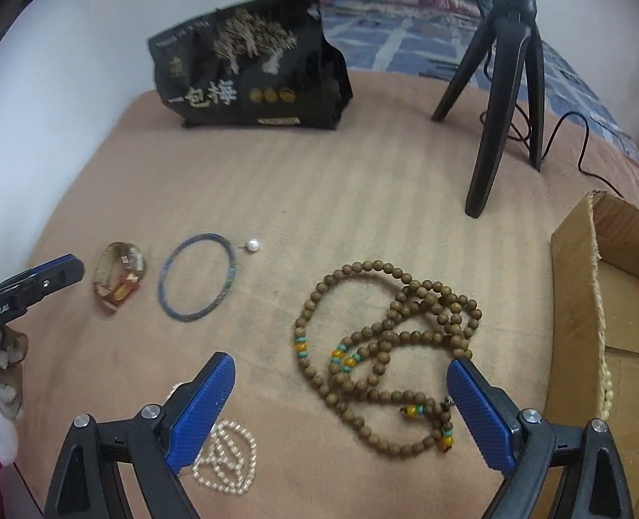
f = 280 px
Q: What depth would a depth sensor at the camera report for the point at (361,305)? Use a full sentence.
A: The z-distance from the camera to the point at (361,305) is 161 millimetres.
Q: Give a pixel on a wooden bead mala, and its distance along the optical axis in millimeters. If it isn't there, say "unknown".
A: (385,351), 141 millimetres
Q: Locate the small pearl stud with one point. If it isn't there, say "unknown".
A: (251,245)
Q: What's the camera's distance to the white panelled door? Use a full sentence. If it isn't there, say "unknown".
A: unknown
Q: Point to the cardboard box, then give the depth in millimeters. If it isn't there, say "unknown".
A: (574,288), 113 millimetres
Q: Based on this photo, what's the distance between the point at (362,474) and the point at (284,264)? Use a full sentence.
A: Going straight from the point at (362,474) to the point at (284,264) covers 138 millimetres.
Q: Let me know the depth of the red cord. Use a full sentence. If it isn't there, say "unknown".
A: unknown
